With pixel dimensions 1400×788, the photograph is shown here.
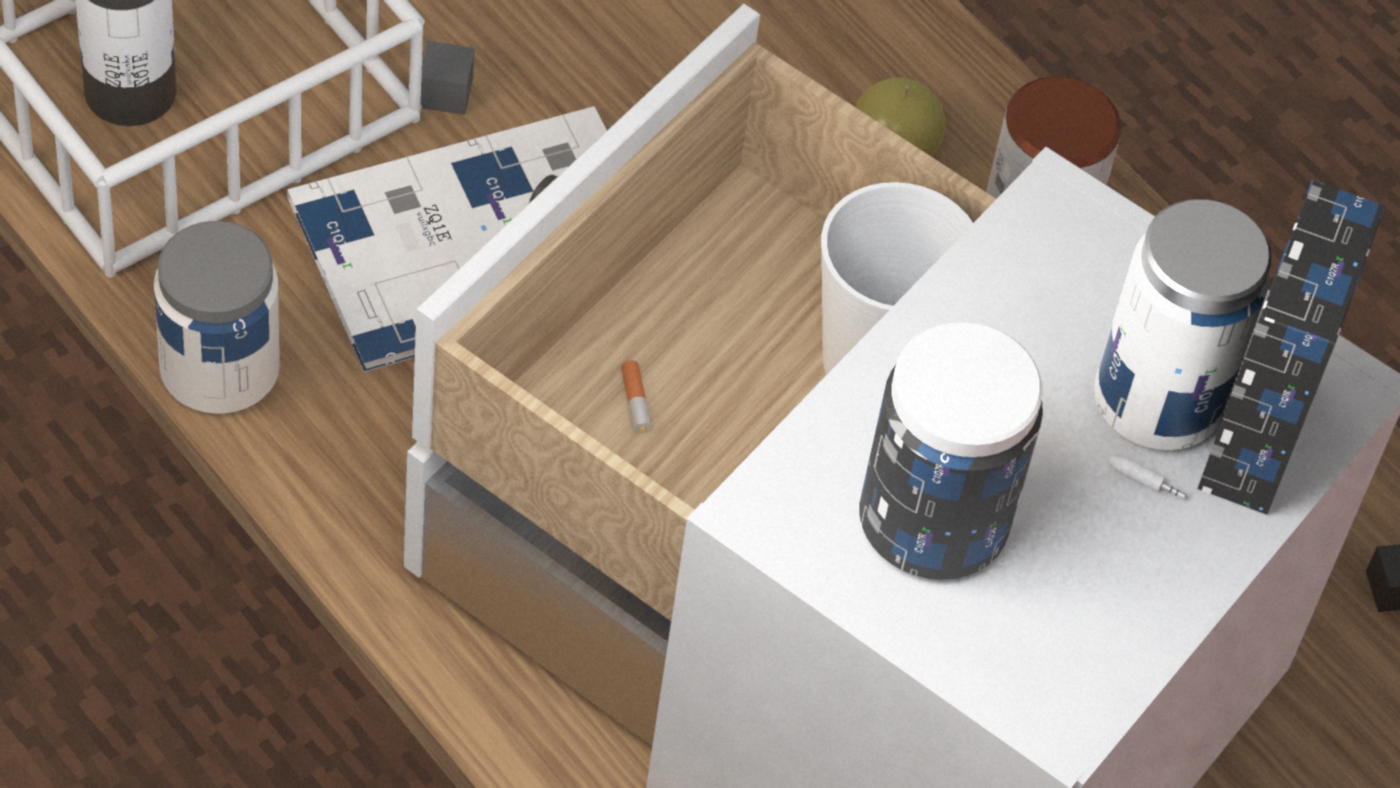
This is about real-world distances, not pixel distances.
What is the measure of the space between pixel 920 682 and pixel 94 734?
1.210 m

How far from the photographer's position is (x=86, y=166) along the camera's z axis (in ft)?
7.162

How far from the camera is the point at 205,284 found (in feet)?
6.973

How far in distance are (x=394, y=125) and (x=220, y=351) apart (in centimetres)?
25.6

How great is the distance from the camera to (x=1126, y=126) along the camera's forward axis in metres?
3.292

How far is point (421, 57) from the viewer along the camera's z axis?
229.9cm

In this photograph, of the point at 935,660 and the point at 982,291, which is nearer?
the point at 935,660

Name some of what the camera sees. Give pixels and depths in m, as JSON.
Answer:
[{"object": "box", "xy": [1291, 346], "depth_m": 1.758}]

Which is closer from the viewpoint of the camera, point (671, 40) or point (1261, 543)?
point (1261, 543)

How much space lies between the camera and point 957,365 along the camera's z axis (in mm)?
1752

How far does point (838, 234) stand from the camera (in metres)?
2.014

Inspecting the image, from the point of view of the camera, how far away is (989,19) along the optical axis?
10.999 ft

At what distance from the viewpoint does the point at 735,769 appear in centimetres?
198.8

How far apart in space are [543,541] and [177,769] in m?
0.776

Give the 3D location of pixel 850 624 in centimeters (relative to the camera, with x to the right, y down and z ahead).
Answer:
(7.6, 11.7, 181.1)

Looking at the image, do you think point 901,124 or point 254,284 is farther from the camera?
point 901,124

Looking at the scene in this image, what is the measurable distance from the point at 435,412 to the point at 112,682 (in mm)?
967

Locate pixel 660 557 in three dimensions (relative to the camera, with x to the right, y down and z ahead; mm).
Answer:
(-21, 88, 1929)
